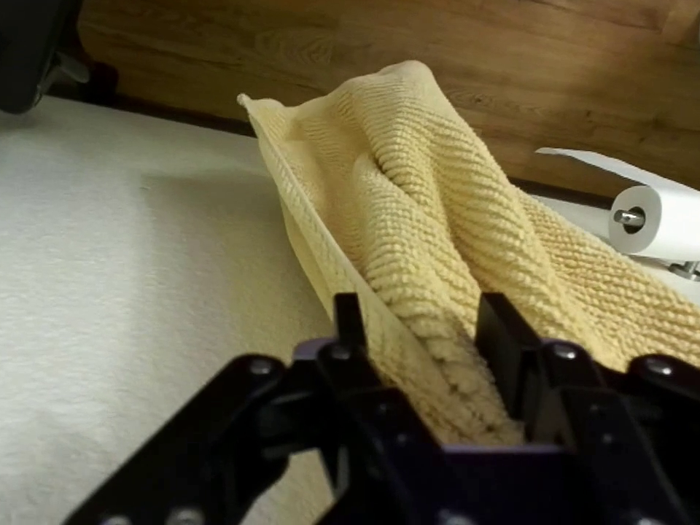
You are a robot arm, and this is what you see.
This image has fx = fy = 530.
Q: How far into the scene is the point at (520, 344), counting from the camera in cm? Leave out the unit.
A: 14
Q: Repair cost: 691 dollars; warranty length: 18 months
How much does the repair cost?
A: The repair costs 691 dollars.
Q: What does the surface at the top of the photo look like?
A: Brown wood grain.
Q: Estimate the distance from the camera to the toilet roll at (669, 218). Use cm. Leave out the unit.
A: 72
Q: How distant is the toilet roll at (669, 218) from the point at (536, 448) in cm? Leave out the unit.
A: 74
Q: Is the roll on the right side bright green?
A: No, it's white.
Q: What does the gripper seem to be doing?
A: It seems to be gripping or handling a piece of ribbed cloth.
